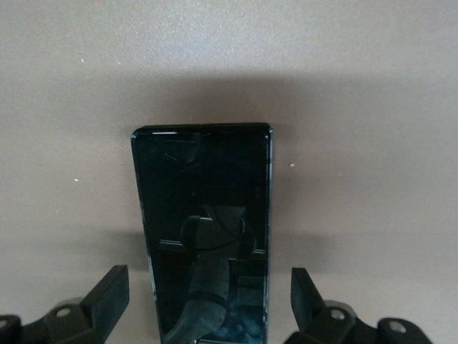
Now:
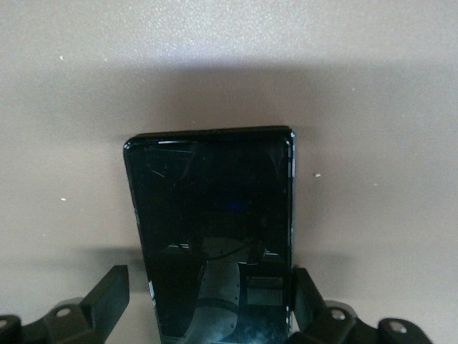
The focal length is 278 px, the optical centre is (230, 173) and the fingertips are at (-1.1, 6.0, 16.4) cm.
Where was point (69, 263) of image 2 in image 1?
[78, 240]
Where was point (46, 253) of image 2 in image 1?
[59, 229]
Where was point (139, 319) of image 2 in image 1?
[141, 301]
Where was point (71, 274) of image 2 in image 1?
[80, 255]
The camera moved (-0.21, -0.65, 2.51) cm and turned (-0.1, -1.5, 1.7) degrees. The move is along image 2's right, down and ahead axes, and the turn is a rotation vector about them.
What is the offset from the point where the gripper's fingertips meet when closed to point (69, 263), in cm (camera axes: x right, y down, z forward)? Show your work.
Match in image 1: (78, 240)
Lens distortion: small
With the camera's turn undone = (78, 240) rotated by (0.1, 1.5, -1.7) degrees = (89, 243)
Disparity in x = 89 − 69 = 20 px
Pixels from centre = 89 − 230 = -141 px
Depth = (focal length × move right − pixels from centre × move ahead) / disparity = (278 × (-0.21) − (-141) × 2.51) / 20 = (-58.38 − (-353.91)) / 20 = 295.53 / 20 = 14.8 cm
Right of the camera ≈ -8.7 cm
Down from the camera ≈ 4.9 cm
Offset = (right, down, depth) − fingertips = (-8.7, 4.9, 14.8) − (-1.1, 6.0, 16.4) = (-7.6, -1.1, -1.6) cm
Between the fingers? no
